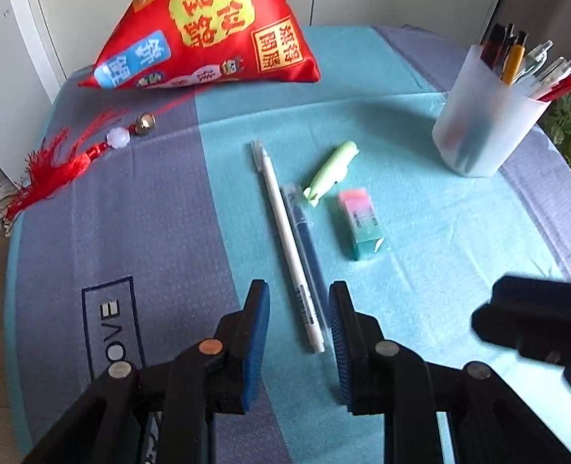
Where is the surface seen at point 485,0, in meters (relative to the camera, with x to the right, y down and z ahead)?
(0.516, -0.598, 0.486)

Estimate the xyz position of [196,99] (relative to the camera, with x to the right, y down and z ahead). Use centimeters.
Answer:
(-8.2, -11.9, 24.9)

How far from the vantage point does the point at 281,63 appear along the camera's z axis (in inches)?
9.27

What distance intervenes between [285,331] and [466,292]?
4.76 inches

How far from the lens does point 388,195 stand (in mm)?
208

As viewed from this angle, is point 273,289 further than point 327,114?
No

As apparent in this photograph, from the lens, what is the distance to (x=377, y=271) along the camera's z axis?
181mm

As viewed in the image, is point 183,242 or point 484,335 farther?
point 183,242

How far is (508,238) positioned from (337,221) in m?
0.144

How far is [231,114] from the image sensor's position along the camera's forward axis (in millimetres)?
240

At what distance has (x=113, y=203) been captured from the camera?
0.193 metres

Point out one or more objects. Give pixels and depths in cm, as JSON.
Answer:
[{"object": "frosted pen cup", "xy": [485, 123], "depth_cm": 17.7}, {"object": "white pen", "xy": [285, 237], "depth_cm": 18.4}, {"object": "table", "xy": [450, 267], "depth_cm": 18.3}, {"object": "red triangular cushion", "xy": [213, 14], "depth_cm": 17.4}, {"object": "green whale-shaped highlighter", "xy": [333, 173], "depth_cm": 20.2}, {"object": "pink-green eraser", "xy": [360, 223], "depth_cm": 18.4}]

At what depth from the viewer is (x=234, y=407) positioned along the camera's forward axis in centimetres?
7.0

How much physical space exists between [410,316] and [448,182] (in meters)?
0.119

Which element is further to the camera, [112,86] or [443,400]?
[112,86]

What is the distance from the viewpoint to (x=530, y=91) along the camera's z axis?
0.157m

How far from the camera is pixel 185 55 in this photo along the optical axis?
7.44 inches

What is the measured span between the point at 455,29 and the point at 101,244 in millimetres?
878
